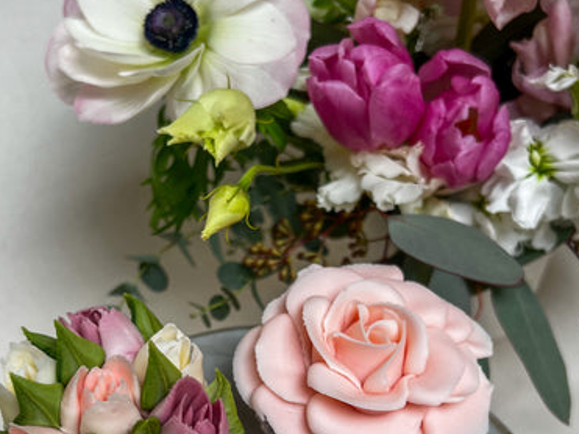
<question>Looking at this photo, what's the depth of the green leaf at [534, 345]? [millimetres]</question>
<answer>483</answer>
